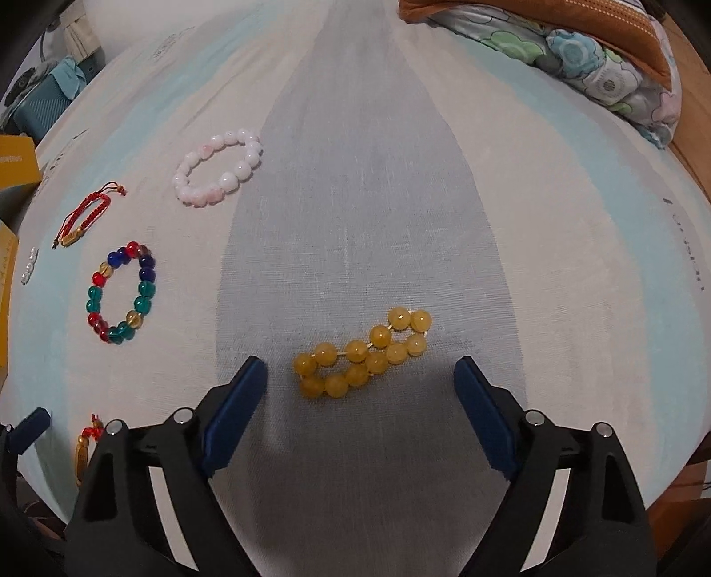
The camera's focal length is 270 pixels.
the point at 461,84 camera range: 23.7 centimetres
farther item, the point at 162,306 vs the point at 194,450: The point at 162,306
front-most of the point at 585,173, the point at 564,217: The point at 564,217
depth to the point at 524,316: 12.7 centimetres
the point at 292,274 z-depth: 13.1 centimetres
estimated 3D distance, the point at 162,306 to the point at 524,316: 19.5 centimetres
